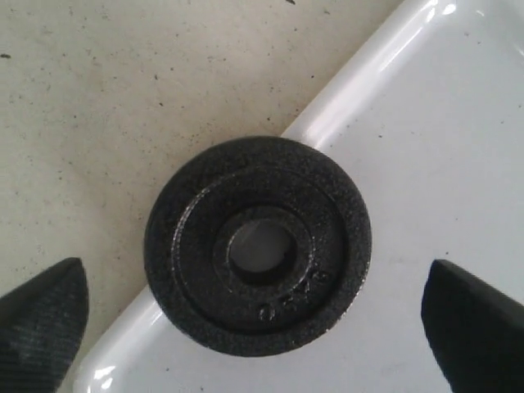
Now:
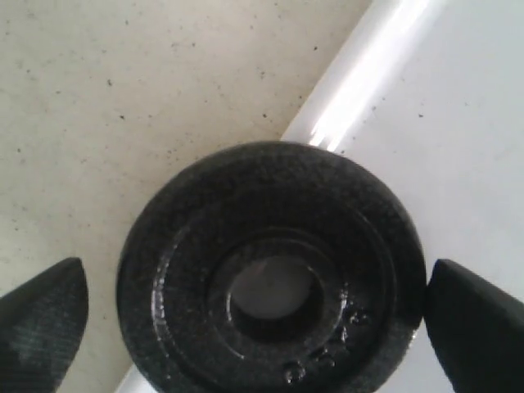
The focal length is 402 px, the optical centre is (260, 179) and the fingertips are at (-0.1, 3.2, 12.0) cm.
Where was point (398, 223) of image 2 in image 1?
[356, 207]
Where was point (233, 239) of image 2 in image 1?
[239, 202]
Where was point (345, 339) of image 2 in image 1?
[307, 291]
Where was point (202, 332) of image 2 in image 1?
[204, 269]
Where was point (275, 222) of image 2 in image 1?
[271, 194]
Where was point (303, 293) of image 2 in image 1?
[280, 255]
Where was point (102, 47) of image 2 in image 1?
[155, 50]
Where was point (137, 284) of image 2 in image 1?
[165, 223]
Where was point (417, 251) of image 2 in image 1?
[366, 230]
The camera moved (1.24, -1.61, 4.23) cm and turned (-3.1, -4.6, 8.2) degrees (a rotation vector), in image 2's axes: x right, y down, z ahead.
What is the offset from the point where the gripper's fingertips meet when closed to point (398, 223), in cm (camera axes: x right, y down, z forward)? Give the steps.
Match in image 1: (356, 207)
Lens distortion: small
Without the rotation = (356, 207) rotated by (3.1, 4.6, -8.2) degrees = (392, 169)
Shift in y = 169 - 223 = -54 px
Pixels from centre = 169 - 179 = -10 px
Depth = (focal length * move down - pixels from centre * move ahead) / shift = (402 * (-1.61) - (-10) * 4.23) / (-54) = (-647.22 - (-42.3)) / (-54) = -604.92 / (-54) = 11.2 cm
Right of the camera = (x - centre x) * depth / focal length = (398 - 260) * 11.2 / 402 = 3.8 cm
Down from the camera = (y - centre y) * depth / focal length = (223 - 179) * 11.2 / 402 = 1.2 cm
From the fingertips = (right, down, depth) - fingertips = (3.8, 1.2, 11.2) - (-0.1, 3.2, 12.0) = (3.9, -2.0, -0.8) cm
Is that point where the fingertips would close? no
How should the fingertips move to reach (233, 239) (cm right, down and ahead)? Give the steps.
Match in image 1: (239, 202)
Lens distortion: small
Without the rotation = (239, 202) rotated by (3.1, 4.6, -8.2) degrees = (273, 181)
Shift in y = 181 - 239 = -58 px
Pixels from centre = 181 - 179 = 2 px
Depth = (focal length * move down - pixels from centre * move ahead) / shift = (402 * (-1.61) - 2 * 4.23) / (-58) = (-647.22 - 8.46) / (-58) = -655.68 / (-58) = 11.3 cm
Right of the camera = (x - centre x) * depth / focal length = (233 - 260) * 11.3 / 402 = -0.8 cm
Down from the camera = (y - centre y) * depth / focal length = (239 - 179) * 11.3 / 402 = 1.7 cm
From the fingertips = (right, down, depth) - fingertips = (-0.8, 1.7, 11.3) - (-0.1, 3.2, 12.0) = (-0.7, -1.5, -0.7) cm
Is that point where the fingertips would close? maybe
